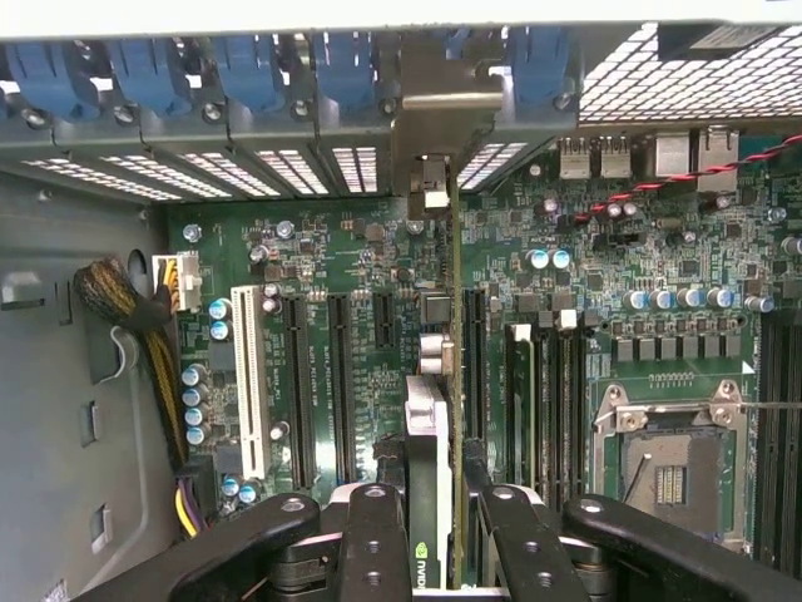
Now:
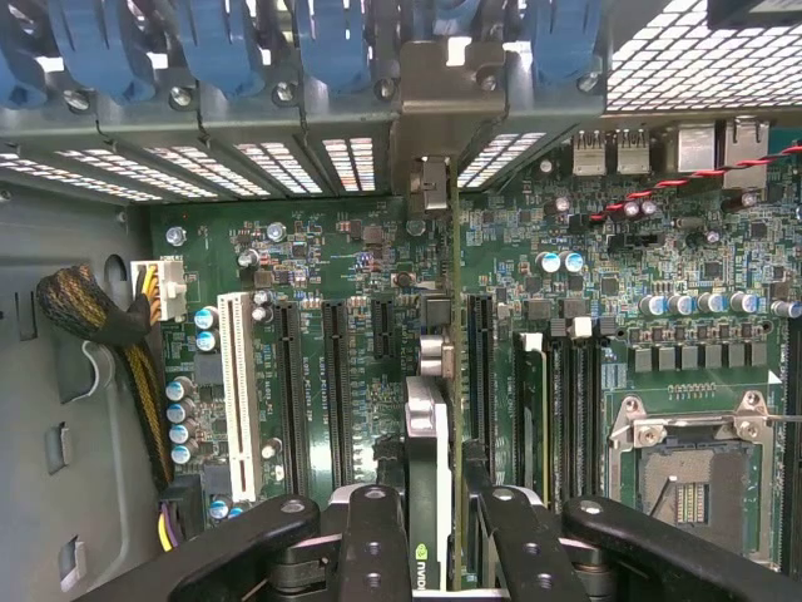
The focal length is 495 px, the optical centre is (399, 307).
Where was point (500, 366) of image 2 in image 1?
[492, 356]
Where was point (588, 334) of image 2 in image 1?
[573, 325]
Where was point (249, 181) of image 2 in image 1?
[263, 183]
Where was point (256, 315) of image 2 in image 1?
[266, 306]
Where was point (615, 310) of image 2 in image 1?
[600, 304]
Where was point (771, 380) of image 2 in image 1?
[745, 370]
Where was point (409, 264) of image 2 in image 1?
[408, 260]
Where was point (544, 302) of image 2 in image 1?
[533, 296]
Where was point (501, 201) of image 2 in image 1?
[494, 202]
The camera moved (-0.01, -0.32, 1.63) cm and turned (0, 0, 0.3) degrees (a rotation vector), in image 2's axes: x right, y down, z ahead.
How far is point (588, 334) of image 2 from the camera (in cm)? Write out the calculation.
In image 1: (573, 325)
Lens distortion: small
With the camera's turn undone = (573, 325) rotated by (0, 0, -0.3) degrees = (573, 324)
Shift in x = 573 − 588 = -15 px
Pixels from centre = 573 − 399 = 174 px
Depth = (focal length × move right − pixels from centre × move ahead) ÷ shift = (495 × (-0.01) − 174 × 1.63) ÷ (-15) = (-4.95 − 283.62) ÷ (-15) = -288.57 ÷ (-15) = 19.2 cm
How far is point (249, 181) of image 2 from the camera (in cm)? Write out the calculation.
In image 1: (263, 183)
Lens distortion: small
With the camera's turn undone = (263, 183) rotated by (0, 0, -0.3) degrees = (262, 184)
Shift in x = 262 − 249 = 13 px
Pixels from centre = 262 − 399 = -137 px
Depth = (focal length × move right − pixels from centre × move ahead) ÷ shift = (495 × (-0.01) − (-137) × 1.63) ÷ 13 = (-4.95 − (-223.31)) ÷ 13 = 218.36 ÷ 13 = 16.8 cm
